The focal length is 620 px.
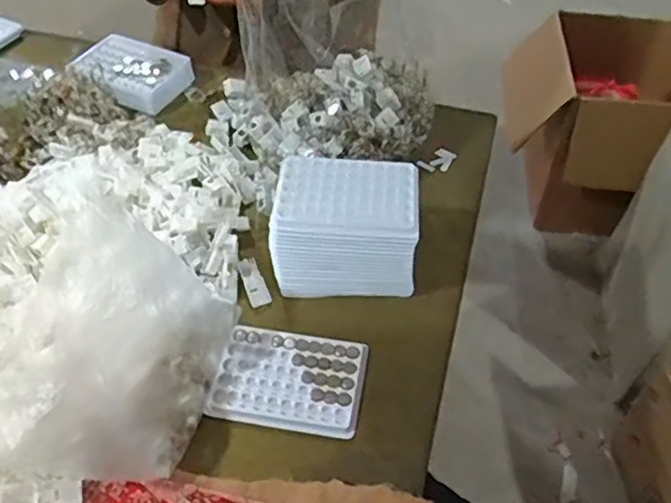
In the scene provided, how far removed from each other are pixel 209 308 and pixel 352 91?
0.289 metres

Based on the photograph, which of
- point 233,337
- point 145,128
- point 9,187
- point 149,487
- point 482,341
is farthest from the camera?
point 482,341

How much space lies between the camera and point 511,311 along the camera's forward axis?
155.5 centimetres

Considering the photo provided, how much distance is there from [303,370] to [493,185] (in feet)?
4.306

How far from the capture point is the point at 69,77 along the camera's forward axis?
2.649ft

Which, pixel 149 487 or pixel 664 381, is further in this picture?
pixel 664 381

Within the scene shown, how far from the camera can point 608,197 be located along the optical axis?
5.166 ft

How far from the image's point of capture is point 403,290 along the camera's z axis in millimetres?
610

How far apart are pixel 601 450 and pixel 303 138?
1.095 meters

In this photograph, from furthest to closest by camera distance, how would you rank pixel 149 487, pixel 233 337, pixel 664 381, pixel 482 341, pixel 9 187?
pixel 482 341 → pixel 664 381 → pixel 9 187 → pixel 233 337 → pixel 149 487

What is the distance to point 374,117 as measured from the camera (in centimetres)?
70.0

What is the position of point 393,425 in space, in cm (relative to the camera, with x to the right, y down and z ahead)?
(5.2, 15.6, 55.1)

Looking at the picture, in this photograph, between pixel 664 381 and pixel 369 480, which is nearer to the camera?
pixel 369 480

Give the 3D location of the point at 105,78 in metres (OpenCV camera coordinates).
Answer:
(-0.292, -0.219, 0.807)

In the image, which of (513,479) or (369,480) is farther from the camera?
(513,479)

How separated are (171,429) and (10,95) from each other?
569mm

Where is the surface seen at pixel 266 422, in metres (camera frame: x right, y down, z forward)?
(-0.058, 0.144, 0.521)

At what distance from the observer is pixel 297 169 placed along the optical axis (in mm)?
591

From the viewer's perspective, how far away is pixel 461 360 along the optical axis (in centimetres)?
148.1

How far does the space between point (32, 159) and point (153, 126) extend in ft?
0.467

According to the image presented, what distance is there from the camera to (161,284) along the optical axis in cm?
52.1

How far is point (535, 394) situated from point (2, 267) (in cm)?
121.1

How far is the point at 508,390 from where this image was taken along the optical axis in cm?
144.7
